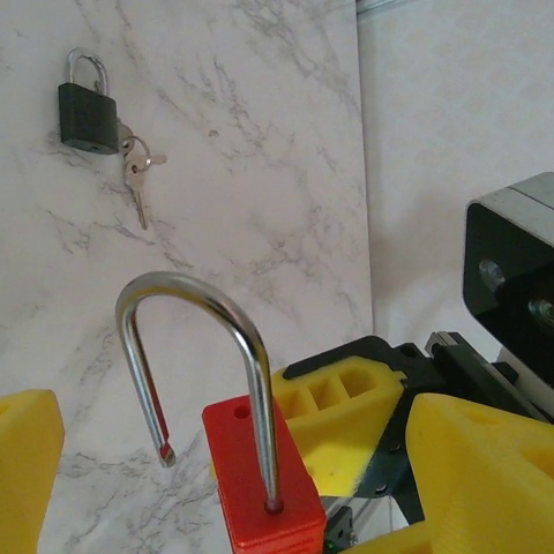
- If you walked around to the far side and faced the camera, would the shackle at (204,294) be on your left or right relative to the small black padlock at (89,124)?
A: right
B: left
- B
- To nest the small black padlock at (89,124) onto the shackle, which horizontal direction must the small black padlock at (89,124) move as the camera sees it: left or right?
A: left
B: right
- B
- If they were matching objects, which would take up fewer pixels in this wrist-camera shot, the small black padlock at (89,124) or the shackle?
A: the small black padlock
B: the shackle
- A
